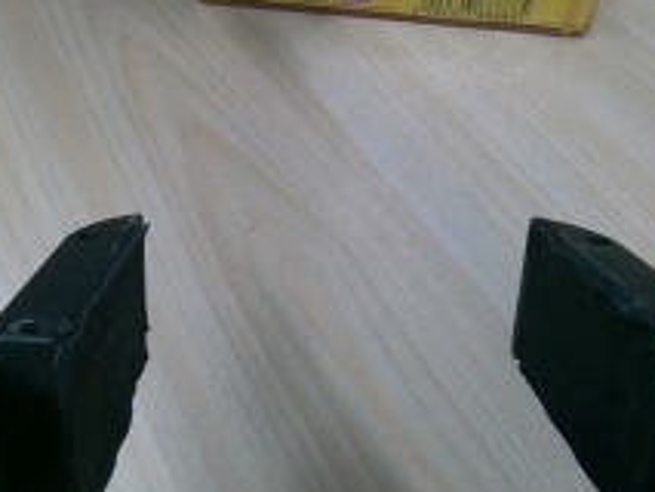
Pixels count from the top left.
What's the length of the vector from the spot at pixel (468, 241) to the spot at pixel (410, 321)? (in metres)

0.027 metres.

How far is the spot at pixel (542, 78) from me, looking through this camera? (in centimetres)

19.8 centimetres.

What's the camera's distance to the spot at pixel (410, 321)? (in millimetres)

164 millimetres.

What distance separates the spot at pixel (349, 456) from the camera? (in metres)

0.149 metres.

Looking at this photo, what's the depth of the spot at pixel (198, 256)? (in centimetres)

17.2 centimetres.

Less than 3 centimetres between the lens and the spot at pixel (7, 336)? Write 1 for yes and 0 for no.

0

